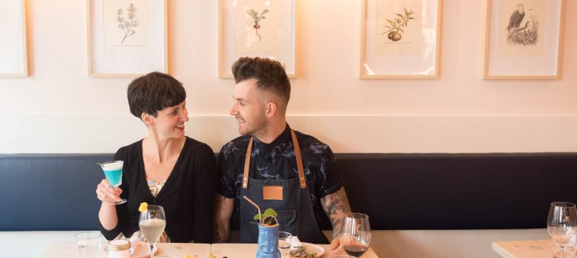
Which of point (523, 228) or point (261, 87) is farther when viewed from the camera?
point (523, 228)

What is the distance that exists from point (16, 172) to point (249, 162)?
1.35 meters

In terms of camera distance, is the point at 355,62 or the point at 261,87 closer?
the point at 261,87

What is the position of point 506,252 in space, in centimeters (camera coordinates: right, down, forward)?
(97, 55, 269)

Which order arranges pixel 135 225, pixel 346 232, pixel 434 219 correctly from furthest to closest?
1. pixel 434 219
2. pixel 135 225
3. pixel 346 232

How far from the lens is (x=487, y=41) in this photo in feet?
11.6

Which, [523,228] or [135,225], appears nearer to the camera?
[135,225]

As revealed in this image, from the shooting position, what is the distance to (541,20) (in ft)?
11.7

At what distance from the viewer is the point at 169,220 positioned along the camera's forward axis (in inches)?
114

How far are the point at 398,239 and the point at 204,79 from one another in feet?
4.90

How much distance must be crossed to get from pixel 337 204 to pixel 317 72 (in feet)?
2.74

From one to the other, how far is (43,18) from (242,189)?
1557 mm

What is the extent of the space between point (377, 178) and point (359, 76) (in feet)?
2.00

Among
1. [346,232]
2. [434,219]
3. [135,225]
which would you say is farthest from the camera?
[434,219]

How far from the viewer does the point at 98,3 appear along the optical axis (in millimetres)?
3216

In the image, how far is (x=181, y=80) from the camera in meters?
3.34

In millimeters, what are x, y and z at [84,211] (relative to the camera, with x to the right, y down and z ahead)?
(-1168, 474, 3140)

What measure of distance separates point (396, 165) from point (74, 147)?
1.89 metres

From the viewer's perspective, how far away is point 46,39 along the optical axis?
323cm

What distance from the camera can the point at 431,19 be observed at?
347 centimetres

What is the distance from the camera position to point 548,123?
3.62m

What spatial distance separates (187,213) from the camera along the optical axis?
9.75 feet

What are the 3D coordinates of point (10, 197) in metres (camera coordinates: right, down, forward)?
(-1.60, 0.39, 3.10)
